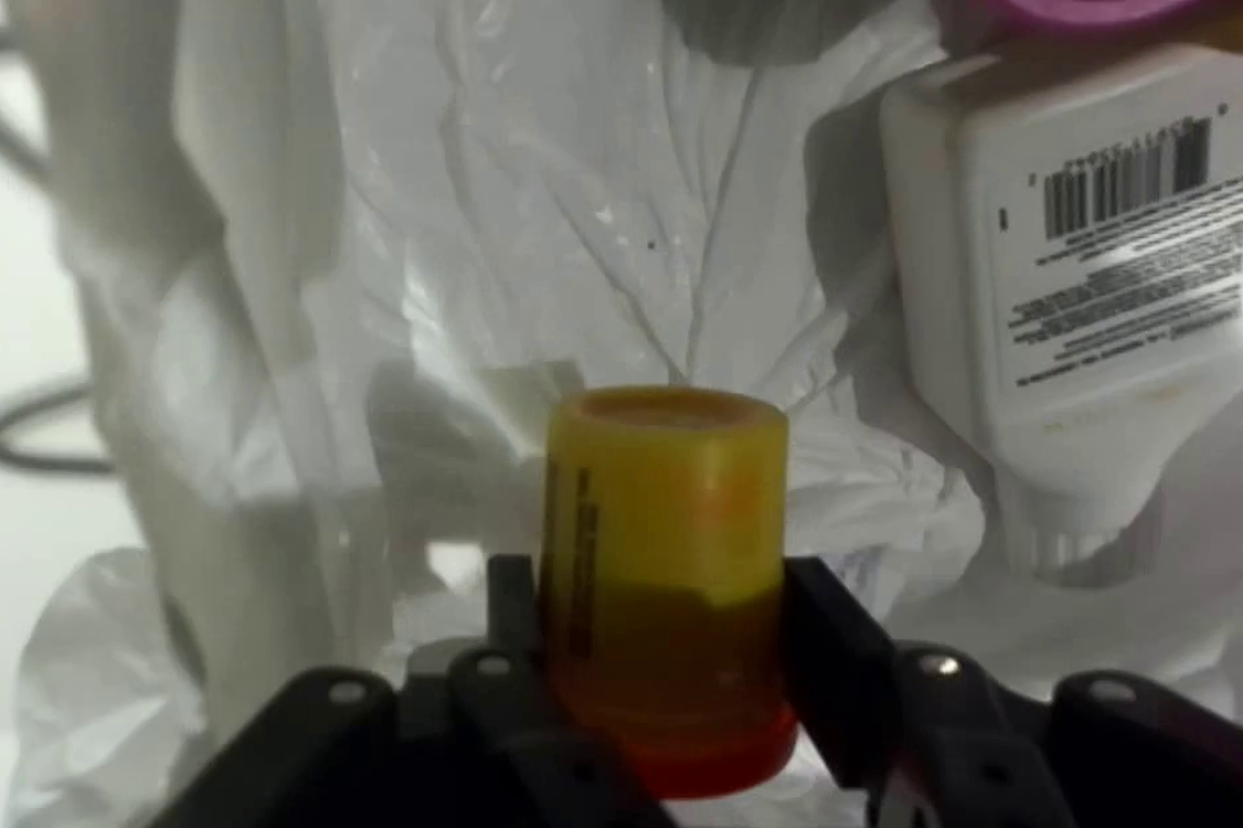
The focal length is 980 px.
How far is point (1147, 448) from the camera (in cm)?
18.6
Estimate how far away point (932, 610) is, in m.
0.228
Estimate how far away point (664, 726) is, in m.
0.141
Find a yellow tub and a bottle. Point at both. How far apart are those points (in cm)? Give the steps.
Yellow tub: pixel (670, 500), depth: about 13.6 cm
Bottle: pixel (1109, 253), depth: about 16.3 cm
Difference across the image: about 8.9 cm
Depth difference = 16.3 - 13.6 = 2.7 cm
Distance = sqrt(difference across the image^2 + depth difference^2) = sqrt(8.9^2 + 2.7^2) = 9.3 cm
